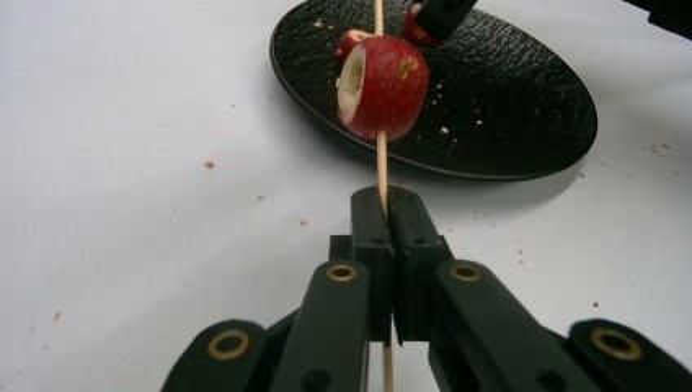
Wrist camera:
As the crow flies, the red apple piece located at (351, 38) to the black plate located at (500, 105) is 4.1 inches.
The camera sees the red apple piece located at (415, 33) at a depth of 8.2 inches.
